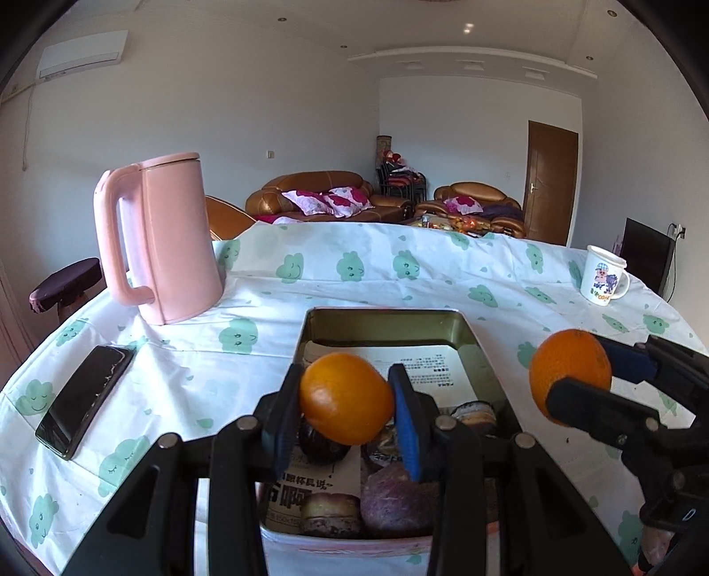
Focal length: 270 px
Which of these is closer to the viewer: pixel column 400, row 484 or pixel column 221, row 250? pixel column 400, row 484
camera to pixel column 318, row 191 distance pls
(in meters) roughly 2.90m
At what distance from the camera does pixel column 535, row 315 appear? (in meters) roughly 0.32m
